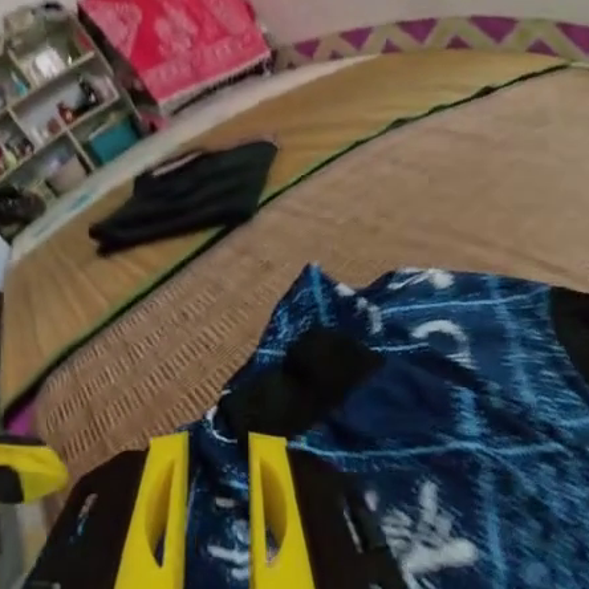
- If I'm looking through this camera, how far away is the surface at column 478, row 191 in cm? Just the number.
= 42.7
- If I'm looking through this camera, how far away is the surface at column 212, row 563 in cm? Just the number.
= 16.6
- If I'm looking through this camera, how far away is the surface at column 316, row 346 in cm? Just the number.
= 26.6
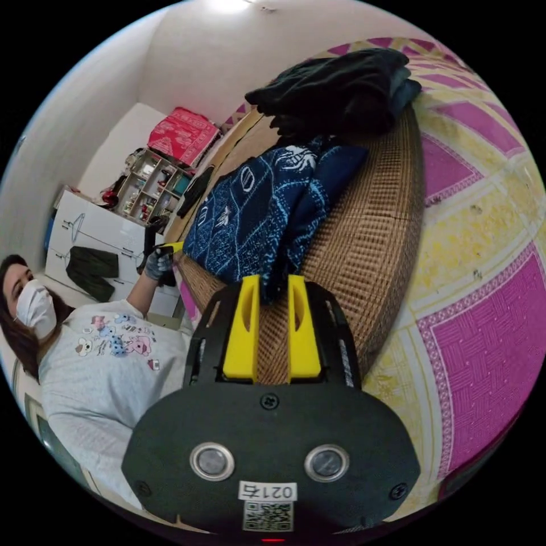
- If I'm looking through this camera, how far away is the surface at column 140, row 193 in cm? Just the number.
= 192.9
- If I'm looking through this camera, how far away is the surface at column 368, row 185 in cm? Just the number.
= 16.6
- If I'm looking through this camera, how far away is the surface at column 375, row 387 in cm? Just the number.
= 11.5
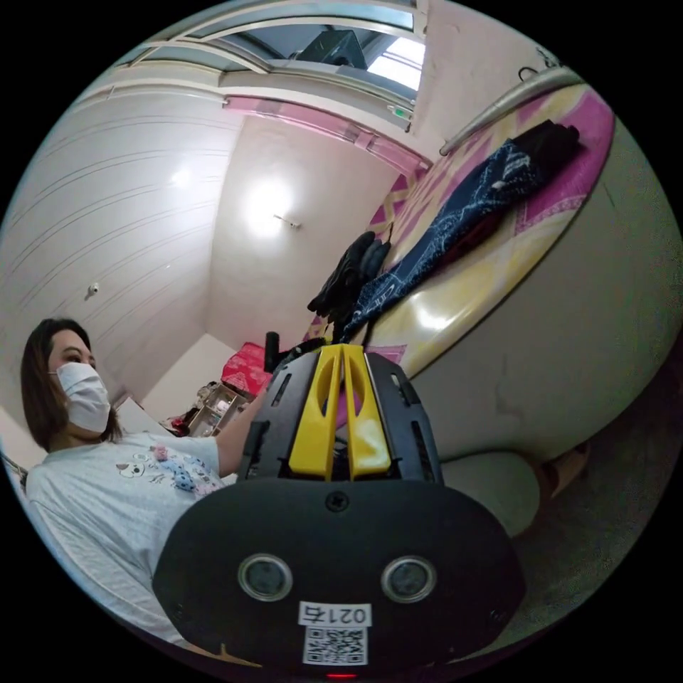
- If I'm looking through this camera, how far away is the surface at column 181, row 405 in cm? Just the number.
= 271.9
- If I'm looking through this camera, how far away is the surface at column 224, row 276 in cm? Just the number.
= 279.2
- If I'm looking through this camera, how far away is the surface at column 271, row 249 in cm? Just the number.
= 239.0
